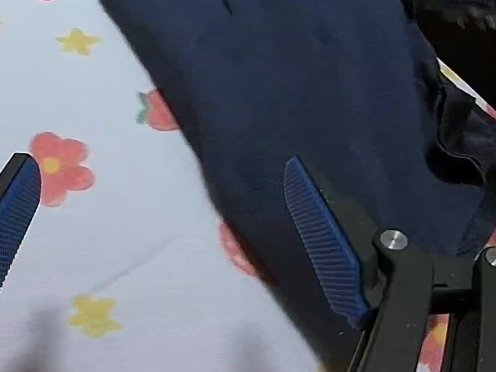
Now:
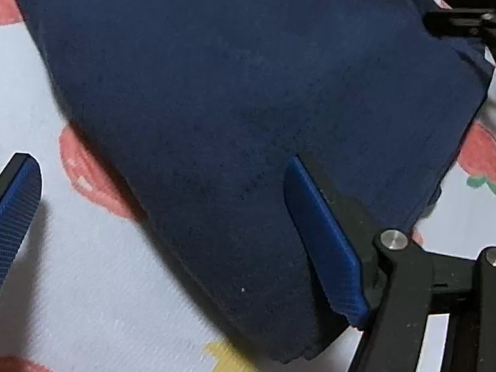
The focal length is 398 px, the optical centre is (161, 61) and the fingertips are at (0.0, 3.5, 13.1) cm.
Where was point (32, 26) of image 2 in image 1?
[190, 135]
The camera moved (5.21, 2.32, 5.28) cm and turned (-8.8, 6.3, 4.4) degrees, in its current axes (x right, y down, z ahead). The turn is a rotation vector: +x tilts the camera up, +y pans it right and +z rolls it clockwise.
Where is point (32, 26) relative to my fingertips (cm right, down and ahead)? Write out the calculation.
Same point in image 1: (190, 135)
Lens distortion: small
Corrected for the turn = (190, 135) rotated by (8.8, -6.3, -4.4) degrees = (149, 72)
Parallax in x = 149 - 32 = 117 px
Pixels from centre = 149 - 161 = -12 px
Depth = (focal length × move right - pixels from centre × move ahead) / parallax = (398 × 5.21 - (-12) × 5.28) / 117 = (2073.58 - (-63.36)) / 117 = 2136.94 / 117 = 18.3 cm
Right of the camera ≈ -6.1 cm
Down from the camera ≈ -1.7 cm
From the fingertips = (right, down, depth) - fingertips = (-6.1, -1.7, 18.3) - (0.0, 3.5, 13.1) = (-6.1, -5.2, 5.2) cm
Between the fingers? no
